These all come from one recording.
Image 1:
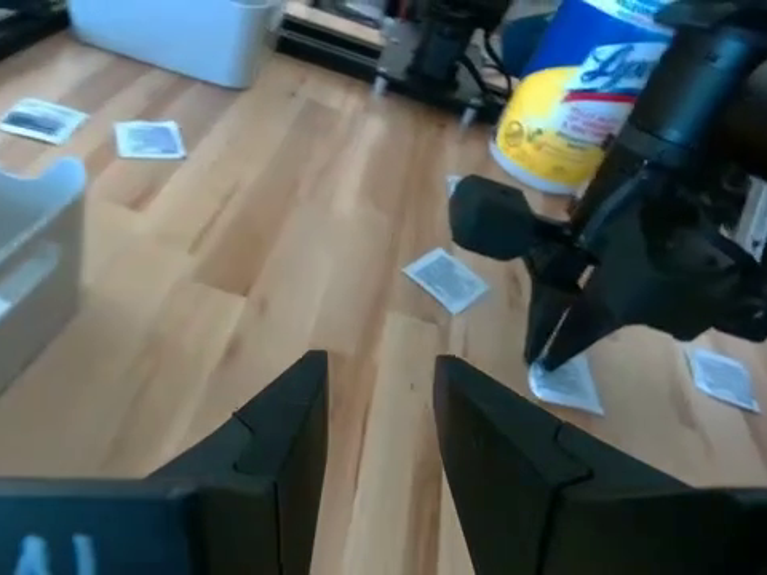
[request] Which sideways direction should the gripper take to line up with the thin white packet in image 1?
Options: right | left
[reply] right
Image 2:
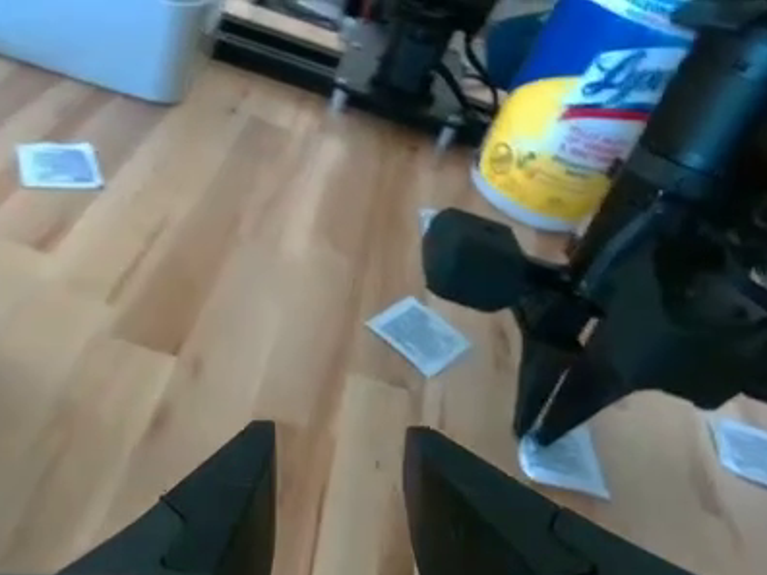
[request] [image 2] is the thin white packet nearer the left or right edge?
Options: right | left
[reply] right
